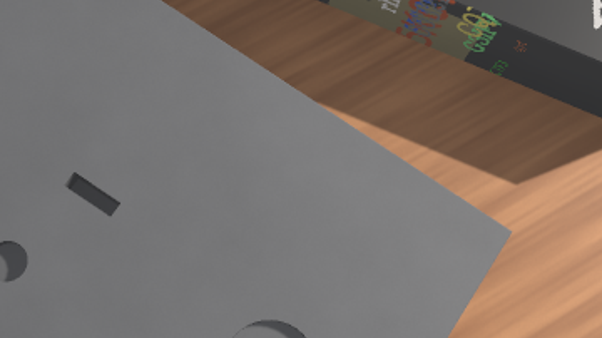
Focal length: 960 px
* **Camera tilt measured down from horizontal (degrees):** 75
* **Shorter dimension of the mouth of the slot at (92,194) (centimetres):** 0.6
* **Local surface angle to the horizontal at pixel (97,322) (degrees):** 0
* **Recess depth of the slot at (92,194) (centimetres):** 1.0
